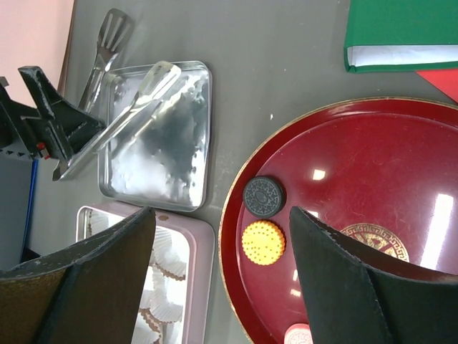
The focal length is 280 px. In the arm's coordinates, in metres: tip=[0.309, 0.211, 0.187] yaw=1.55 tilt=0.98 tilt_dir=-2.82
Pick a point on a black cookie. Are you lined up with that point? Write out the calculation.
Black cookie: pixel (262, 196)
Spot straight below the gripper: (293, 196)
Error right in the picture ~ -0.029 m
Error up in the picture ~ 0.001 m
Picture right, in the arm's axes = (cos(yaw), sin(yaw)) = (cos(1.55), sin(1.55)) = (0.021, 1.000)
Picture up, in the arm's axes = (-sin(yaw), cos(yaw)) = (-1.000, 0.021)
Move = error right * picture right + error up * picture up = -0.029 * (0.021, 1.000) + 0.001 * (-1.000, 0.021) = (-0.002, -0.029) m
Target = tip + move = (0.309, 0.211) + (-0.002, -0.029) = (0.307, 0.182) m
Length of the move = sqrt((-0.002)**2 + (-0.029)**2) = 0.029 m
Lined up (within 0.02 m)? 0.029 >= 0.02, so no
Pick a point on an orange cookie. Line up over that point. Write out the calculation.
Orange cookie: pixel (262, 242)
Spot straight below the gripper: (293, 196)
Error right in the picture ~ -0.031 m
Error up in the picture ~ -0.050 m
Picture right, in the arm's axes = (cos(yaw), sin(yaw)) = (cos(1.55), sin(1.55)) = (0.021, 1.000)
Picture up, in the arm's axes = (-sin(yaw), cos(yaw)) = (-1.000, 0.021)
Move = error right * picture right + error up * picture up = -0.031 * (0.021, 1.000) + (-0.050) * (-1.000, 0.021) = (0.049, -0.032) m
Target = tip + move = (0.309, 0.211) + (0.049, -0.032) = (0.358, 0.179) m
Length of the move = sqrt(0.049**2 + (-0.032)**2) = 0.059 m
Already lined up (within 0.02 m)? 0.059 >= 0.02, so no
